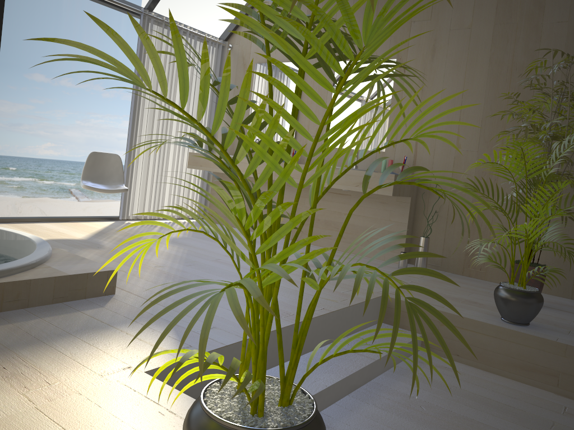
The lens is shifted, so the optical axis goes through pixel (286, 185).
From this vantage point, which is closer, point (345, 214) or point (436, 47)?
point (436, 47)

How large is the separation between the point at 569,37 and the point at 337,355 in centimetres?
372

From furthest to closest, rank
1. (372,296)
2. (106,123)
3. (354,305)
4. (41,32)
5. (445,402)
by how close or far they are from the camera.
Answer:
1. (106,123)
2. (41,32)
3. (372,296)
4. (354,305)
5. (445,402)

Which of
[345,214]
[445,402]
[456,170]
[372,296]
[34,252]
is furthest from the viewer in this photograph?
[345,214]

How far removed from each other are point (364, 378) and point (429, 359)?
1746mm

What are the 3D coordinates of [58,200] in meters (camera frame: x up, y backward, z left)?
(-0.43, -14.22, 6.56)

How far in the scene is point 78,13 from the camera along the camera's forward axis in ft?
46.1

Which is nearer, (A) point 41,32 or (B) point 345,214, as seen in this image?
(B) point 345,214

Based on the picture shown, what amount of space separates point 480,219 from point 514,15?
1.67m

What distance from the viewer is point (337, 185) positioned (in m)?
4.29

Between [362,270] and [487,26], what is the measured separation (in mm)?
3923

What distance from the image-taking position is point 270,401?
1.03 meters

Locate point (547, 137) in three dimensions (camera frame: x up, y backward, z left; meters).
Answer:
(0.31, -3.22, -1.69)

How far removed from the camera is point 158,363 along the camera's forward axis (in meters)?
1.72

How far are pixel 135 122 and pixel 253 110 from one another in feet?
4.31

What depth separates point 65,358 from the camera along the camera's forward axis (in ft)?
5.46

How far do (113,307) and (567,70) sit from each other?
3.58m

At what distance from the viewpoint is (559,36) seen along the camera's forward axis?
380 centimetres

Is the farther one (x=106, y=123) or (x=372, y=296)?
(x=106, y=123)

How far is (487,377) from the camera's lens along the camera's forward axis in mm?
2657

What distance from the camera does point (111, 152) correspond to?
14.9 m

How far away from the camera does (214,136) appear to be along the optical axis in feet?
19.0

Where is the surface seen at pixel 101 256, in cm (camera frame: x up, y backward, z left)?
(-47, -327, 123)
